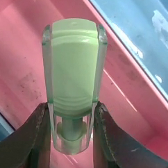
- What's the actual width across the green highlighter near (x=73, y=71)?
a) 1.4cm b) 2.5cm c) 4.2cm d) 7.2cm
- b
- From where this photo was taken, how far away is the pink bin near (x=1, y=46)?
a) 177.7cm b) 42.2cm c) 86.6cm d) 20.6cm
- d
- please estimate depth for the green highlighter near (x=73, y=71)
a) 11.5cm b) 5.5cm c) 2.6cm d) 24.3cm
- a
